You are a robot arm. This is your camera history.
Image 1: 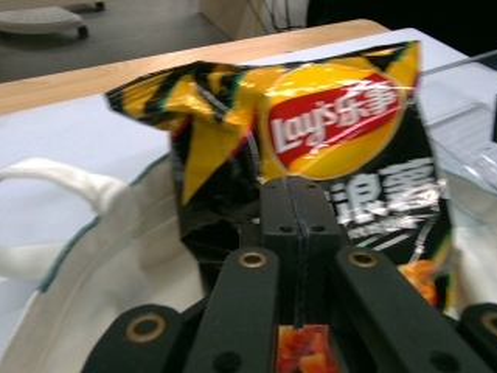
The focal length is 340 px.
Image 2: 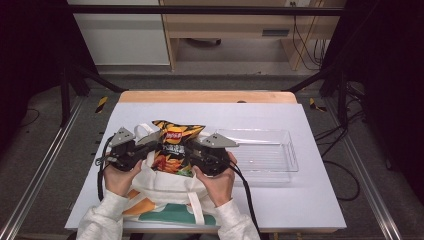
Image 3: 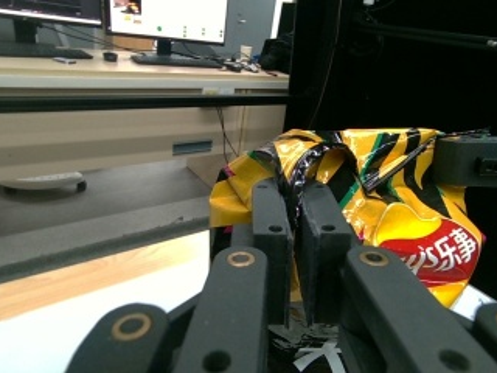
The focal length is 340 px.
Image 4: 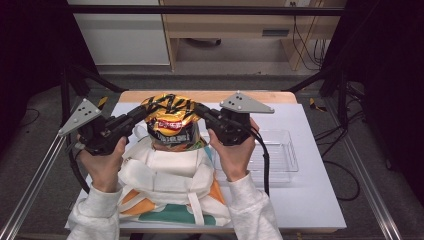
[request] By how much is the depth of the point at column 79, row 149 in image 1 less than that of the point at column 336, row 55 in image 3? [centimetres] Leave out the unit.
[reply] 110.6
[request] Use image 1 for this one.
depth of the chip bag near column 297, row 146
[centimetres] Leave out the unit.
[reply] 14.0
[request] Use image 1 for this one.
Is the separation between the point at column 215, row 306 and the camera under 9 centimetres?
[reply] Yes
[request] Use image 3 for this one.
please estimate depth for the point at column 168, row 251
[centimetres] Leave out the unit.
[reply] 59.6
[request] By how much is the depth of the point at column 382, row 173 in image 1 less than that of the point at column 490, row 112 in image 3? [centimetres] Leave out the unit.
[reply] 93.8
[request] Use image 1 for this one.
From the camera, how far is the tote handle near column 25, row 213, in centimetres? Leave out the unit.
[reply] 25.8
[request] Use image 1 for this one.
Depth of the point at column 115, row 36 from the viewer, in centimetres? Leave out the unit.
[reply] 171.0
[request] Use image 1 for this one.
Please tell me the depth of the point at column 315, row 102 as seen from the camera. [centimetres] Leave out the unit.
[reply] 14.0
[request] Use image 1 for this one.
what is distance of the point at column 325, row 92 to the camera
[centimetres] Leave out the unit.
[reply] 14.1
